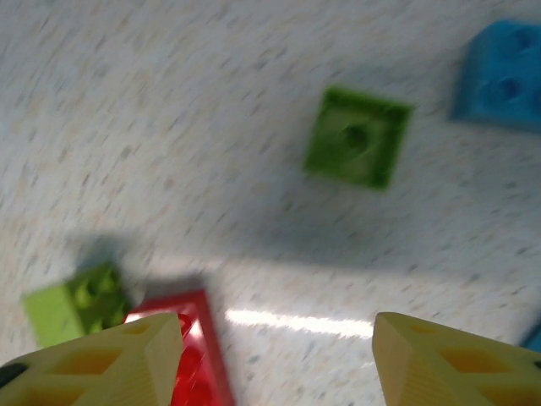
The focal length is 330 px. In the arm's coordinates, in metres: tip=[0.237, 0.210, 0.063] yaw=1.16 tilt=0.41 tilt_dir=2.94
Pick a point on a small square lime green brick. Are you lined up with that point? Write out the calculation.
Small square lime green brick: pixel (357, 137)
Where the gripper would land: (287, 277)
Offset right in the image ~ 0.026 m
Offset up in the image ~ 0.057 m
Image right, in the arm's axes = (cos(yaw), sin(yaw)) = (cos(1.16), sin(1.16)) = (0.399, 0.917)
Image up, in the arm's axes = (-sin(yaw), cos(yaw)) = (-0.917, 0.399)
Move = offset right * image right + offset up * image up = 0.026 * (0.399, 0.917) + 0.057 * (-0.917, 0.399) = (-0.042, 0.047) m
Goal = tip + move = (0.237, 0.210) + (-0.042, 0.047) = (0.195, 0.257) m
Length of the move = sqrt((-0.042)**2 + 0.047**2) = 0.063 m
Lined up (within 0.02 m)? 0.063 >= 0.02, so no
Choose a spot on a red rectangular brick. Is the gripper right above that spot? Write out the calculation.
Red rectangular brick: pixel (201, 348)
Where the gripper would land: (287, 277)
Offset right in the image ~ -0.035 m
Offset up in the image ~ -0.025 m
Image right, in the arm's axes = (cos(yaw), sin(yaw)) = (cos(1.16), sin(1.16)) = (0.399, 0.917)
Image up, in the arm's axes = (-sin(yaw), cos(yaw)) = (-0.917, 0.399)
Move = offset right * image right + offset up * image up = -0.035 * (0.399, 0.917) + (-0.025) * (-0.917, 0.399) = (0.009, -0.042) m
Goal = tip + move = (0.237, 0.210) + (0.009, -0.042) = (0.246, 0.168) m
Length of the move = sqrt(0.009**2 + (-0.042)**2) = 0.043 m
Lined up (within 0.02 m)? 0.043 >= 0.02, so no
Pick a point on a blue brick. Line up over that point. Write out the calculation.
Blue brick: pixel (505, 76)
Where the gripper would land: (287, 277)
Offset right in the image ~ 0.078 m
Offset up in the image ~ 0.077 m
Image right, in the arm's axes = (cos(yaw), sin(yaw)) = (cos(1.16), sin(1.16)) = (0.399, 0.917)
Image up, in the arm's axes = (-sin(yaw), cos(yaw)) = (-0.917, 0.399)
Move = offset right * image right + offset up * image up = 0.078 * (0.399, 0.917) + 0.077 * (-0.917, 0.399) = (-0.039, 0.102) m
Goal = tip + move = (0.237, 0.210) + (-0.039, 0.102) = (0.198, 0.312) m
Length of the move = sqrt((-0.039)**2 + 0.102**2) = 0.109 m
Lined up before moving (within 0.02 m)? 0.109 >= 0.02, so no
